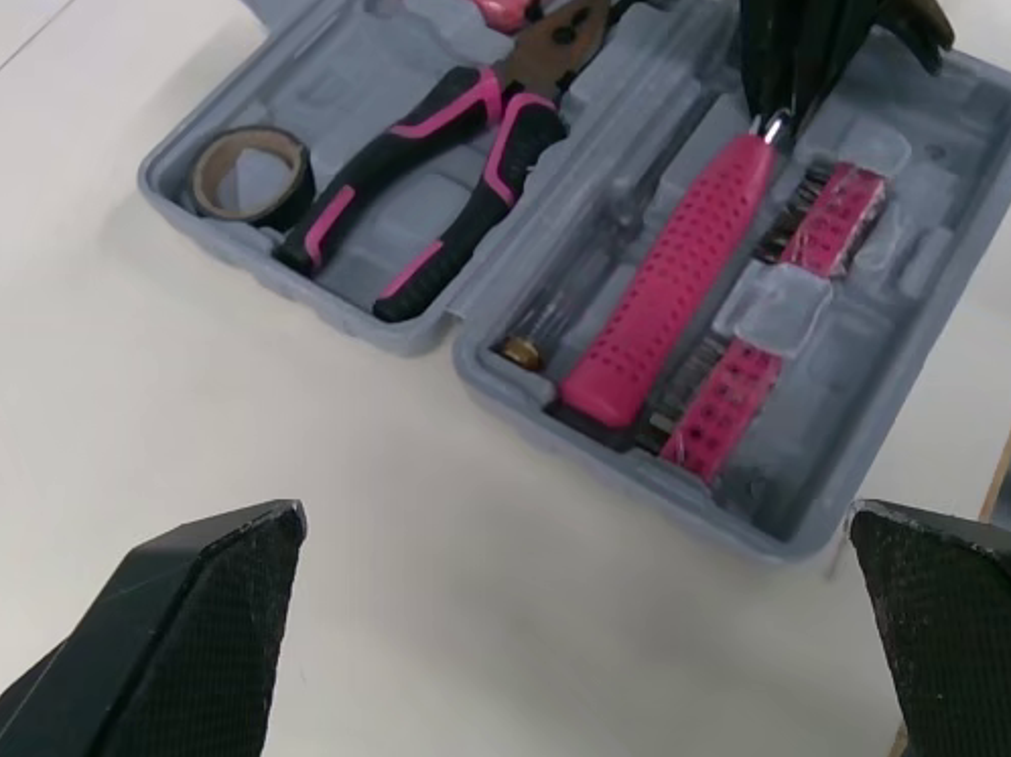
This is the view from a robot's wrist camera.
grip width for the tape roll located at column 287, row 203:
4.3 cm
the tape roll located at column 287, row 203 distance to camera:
26.9 cm
